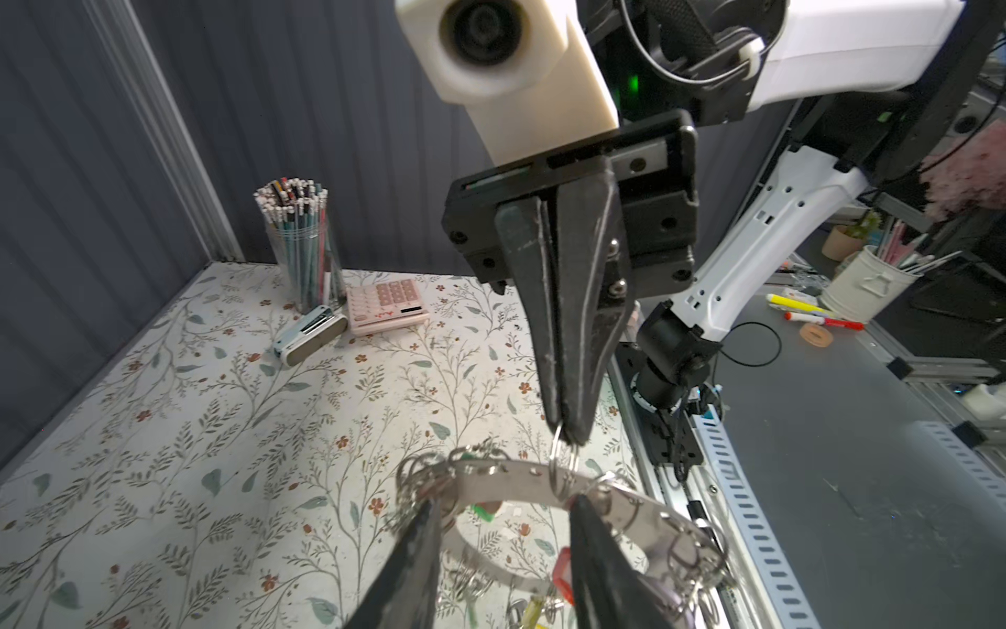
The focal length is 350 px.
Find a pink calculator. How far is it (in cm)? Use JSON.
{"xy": [385, 306], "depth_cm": 58.0}
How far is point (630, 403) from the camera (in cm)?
50.8
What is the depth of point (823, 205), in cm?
33.5
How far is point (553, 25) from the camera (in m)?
0.087
